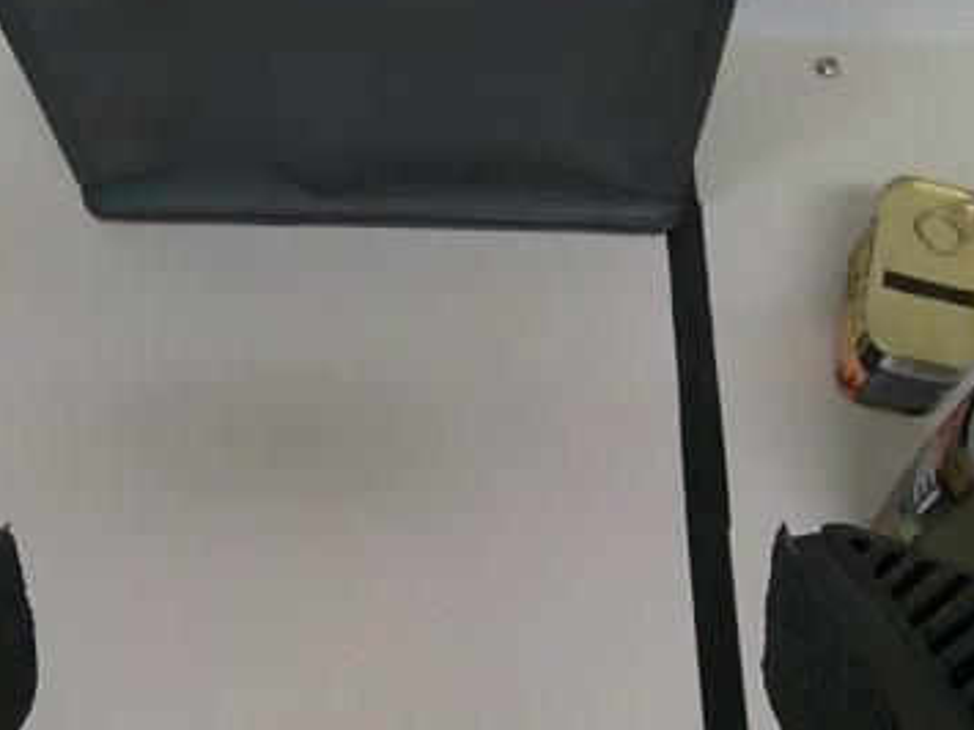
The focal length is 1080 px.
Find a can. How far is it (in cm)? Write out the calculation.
Position in the image: (923, 270)
Endpoints: (907, 413), (935, 181)
Apparent size = sqrt((935 - 907)^2 + (413 - 181)^2) = 234 px
Actual size ≈ 11.0 cm
Distance from the camera = focal length * actual size / apparent size = 1080 * 11.0 / 234 = 50.8 cm
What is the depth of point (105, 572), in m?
0.47
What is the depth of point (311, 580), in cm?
46.4
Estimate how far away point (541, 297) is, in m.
0.53
